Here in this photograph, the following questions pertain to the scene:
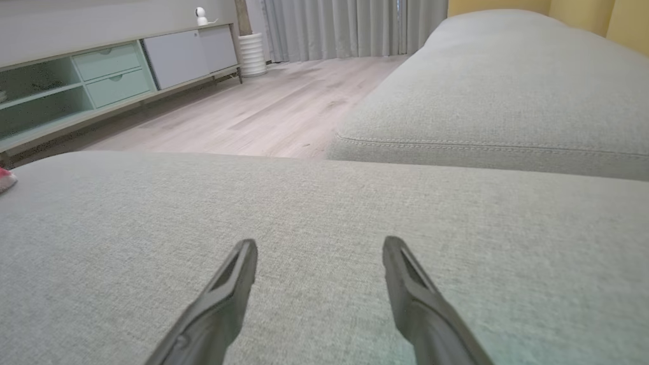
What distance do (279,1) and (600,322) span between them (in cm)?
410.4

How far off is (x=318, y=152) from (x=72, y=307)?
1.176 meters

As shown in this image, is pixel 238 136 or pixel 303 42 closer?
pixel 238 136

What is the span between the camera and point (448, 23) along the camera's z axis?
1815 millimetres

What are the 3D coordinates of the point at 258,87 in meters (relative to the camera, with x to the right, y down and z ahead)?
(-0.552, -0.779, 2.706)

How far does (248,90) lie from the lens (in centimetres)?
265.3

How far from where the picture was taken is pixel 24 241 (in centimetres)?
20.7

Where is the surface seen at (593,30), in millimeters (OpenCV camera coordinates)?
(974, -548, 1190)

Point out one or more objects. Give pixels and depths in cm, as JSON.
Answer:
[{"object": "low cabinet", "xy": [86, 88], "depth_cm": 175.9}]

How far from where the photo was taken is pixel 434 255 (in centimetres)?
14.8

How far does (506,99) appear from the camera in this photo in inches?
17.25

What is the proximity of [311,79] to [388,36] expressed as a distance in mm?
1132

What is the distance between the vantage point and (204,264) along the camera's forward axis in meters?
0.160

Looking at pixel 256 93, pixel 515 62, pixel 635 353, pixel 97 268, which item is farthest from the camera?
pixel 256 93

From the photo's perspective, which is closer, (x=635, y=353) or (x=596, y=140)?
(x=635, y=353)

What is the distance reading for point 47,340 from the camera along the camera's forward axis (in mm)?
125

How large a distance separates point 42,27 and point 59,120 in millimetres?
592

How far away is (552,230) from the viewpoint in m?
0.160
